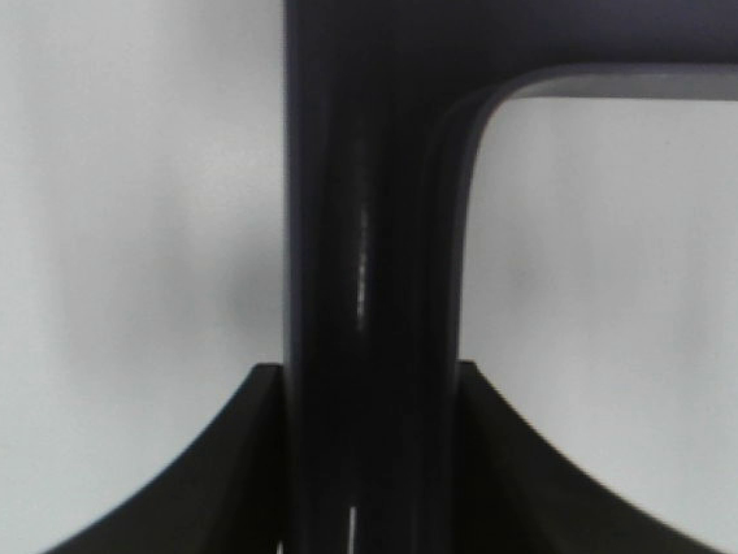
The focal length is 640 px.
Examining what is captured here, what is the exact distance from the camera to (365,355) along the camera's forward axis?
11.9 cm

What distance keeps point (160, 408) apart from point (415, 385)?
8.4cm

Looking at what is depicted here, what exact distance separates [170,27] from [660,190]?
13.0 cm

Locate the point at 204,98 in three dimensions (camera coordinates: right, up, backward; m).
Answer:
(-0.040, 0.043, -0.153)

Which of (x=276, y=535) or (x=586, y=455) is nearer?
(x=276, y=535)

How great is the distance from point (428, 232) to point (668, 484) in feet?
0.42

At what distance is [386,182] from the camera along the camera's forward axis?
114 mm

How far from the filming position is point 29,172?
6.07 inches

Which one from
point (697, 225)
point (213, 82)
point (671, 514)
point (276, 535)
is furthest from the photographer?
point (671, 514)

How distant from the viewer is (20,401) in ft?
0.56

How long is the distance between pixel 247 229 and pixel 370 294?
57mm

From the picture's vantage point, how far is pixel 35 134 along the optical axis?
0.15m

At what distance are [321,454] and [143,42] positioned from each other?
4.03 inches

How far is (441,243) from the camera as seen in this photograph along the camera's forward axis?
0.392 ft

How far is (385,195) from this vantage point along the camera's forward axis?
0.12 m

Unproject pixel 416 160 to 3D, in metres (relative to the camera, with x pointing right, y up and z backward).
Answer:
(0.009, 0.021, -0.116)

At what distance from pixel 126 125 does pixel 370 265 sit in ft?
0.26

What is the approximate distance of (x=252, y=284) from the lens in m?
0.17

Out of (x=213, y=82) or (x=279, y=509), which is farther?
(x=213, y=82)

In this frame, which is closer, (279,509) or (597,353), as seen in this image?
(279,509)

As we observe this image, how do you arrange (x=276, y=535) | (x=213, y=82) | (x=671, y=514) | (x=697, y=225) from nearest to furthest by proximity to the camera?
(x=276, y=535) < (x=213, y=82) < (x=697, y=225) < (x=671, y=514)

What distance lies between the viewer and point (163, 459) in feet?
0.58

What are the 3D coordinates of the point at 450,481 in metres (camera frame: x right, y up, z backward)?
(0.014, -0.034, -0.111)
